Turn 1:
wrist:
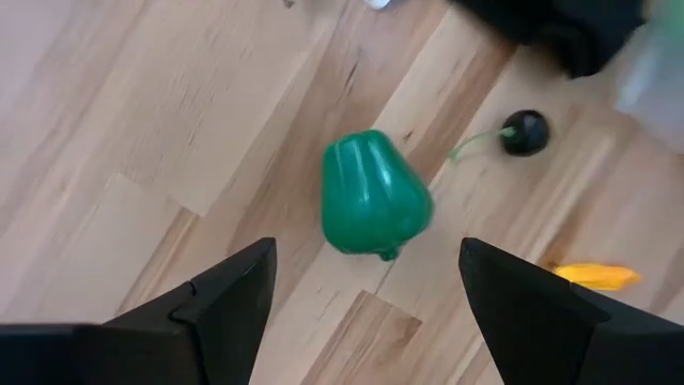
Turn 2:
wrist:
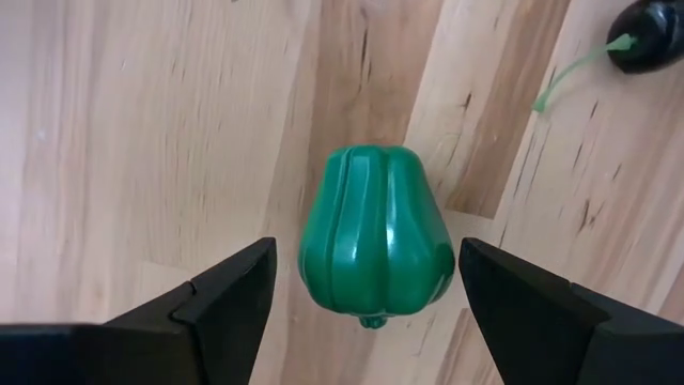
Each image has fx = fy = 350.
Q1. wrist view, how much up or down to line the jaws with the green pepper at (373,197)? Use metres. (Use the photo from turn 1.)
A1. up by 0.007

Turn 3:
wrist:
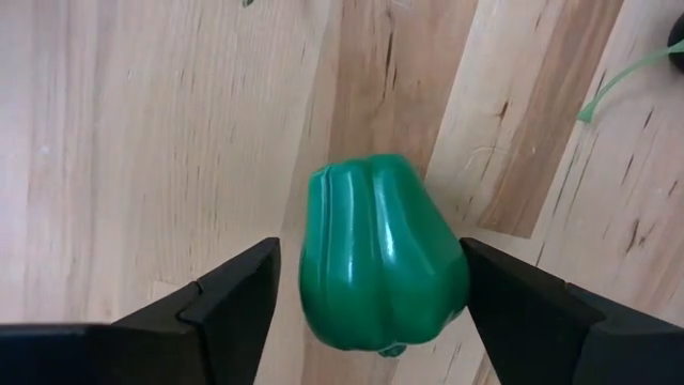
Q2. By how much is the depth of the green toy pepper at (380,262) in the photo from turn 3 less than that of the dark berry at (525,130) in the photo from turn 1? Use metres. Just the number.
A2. 0.092

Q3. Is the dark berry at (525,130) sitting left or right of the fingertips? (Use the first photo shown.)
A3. right

